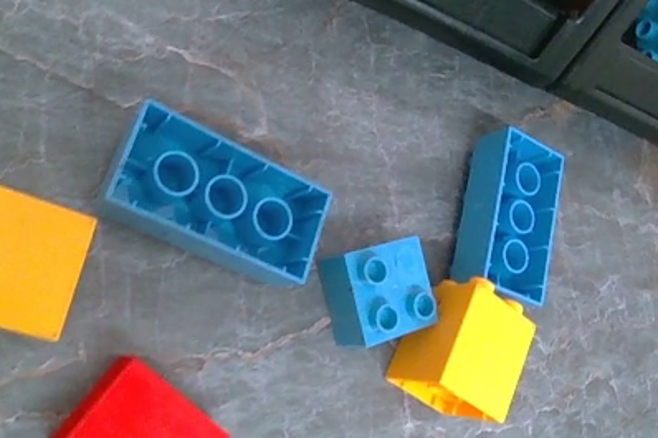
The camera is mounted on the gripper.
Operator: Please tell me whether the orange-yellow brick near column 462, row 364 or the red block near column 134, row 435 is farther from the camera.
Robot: The orange-yellow brick sits farther back.
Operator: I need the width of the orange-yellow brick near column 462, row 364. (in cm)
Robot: My estimate is 3.7 centimetres.
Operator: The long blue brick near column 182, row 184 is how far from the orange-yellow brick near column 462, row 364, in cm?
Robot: I get 10.7 centimetres.
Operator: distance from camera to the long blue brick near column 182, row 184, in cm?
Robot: Depth: 19.2 centimetres.
